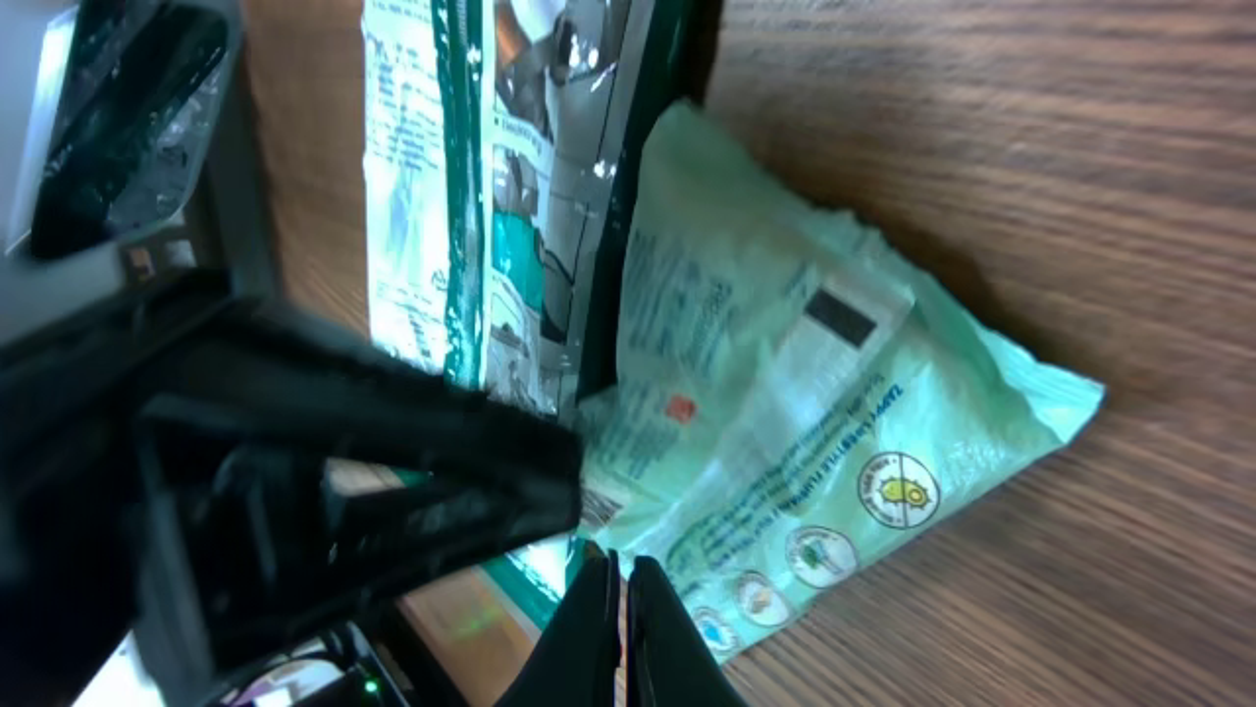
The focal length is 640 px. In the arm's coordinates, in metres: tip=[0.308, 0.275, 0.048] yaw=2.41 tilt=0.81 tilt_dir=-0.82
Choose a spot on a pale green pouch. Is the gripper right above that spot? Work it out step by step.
Pale green pouch: pixel (817, 413)
Where the gripper would land: (761, 493)
Offset right in the image ≈ 0.008 m
Offset up in the image ≈ 0.019 m
Image right, in the arm's axes = (cos(yaw), sin(yaw)) = (cos(2.41), sin(2.41)) = (-0.744, 0.668)
Image up, in the arm's axes = (-sin(yaw), cos(yaw)) = (-0.668, -0.744)
Move = offset right × image right + offset up × image up = 0.008 × (-0.744, 0.668) + 0.019 × (-0.668, -0.744) = (-0.019, -0.009) m
Target = tip + move = (0.308, 0.275) + (-0.019, -0.009) = (0.289, 0.266) m
Length of the move = √((-0.019)² + (-0.009)²) = 0.021 m
Lined up (within 0.02 m)? 0.021 ≥ 0.02, so no
